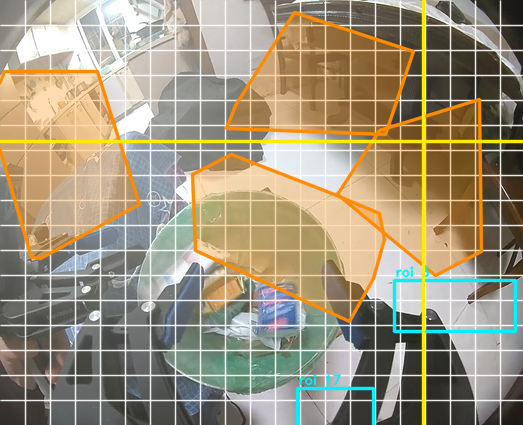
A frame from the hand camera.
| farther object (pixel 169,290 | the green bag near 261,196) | The green bag near 261,196. |
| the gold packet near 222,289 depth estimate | 25.6 cm. |
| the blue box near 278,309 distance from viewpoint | 22.8 cm. |
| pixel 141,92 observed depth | 117.1 cm. |
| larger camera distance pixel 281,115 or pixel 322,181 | Pixel 281,115. |
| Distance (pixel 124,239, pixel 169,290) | 27.2 cm. |
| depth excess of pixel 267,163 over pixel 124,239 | 71.1 cm. |
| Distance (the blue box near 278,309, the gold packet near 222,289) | 8.0 cm. |
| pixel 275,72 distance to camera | 131.2 cm. |
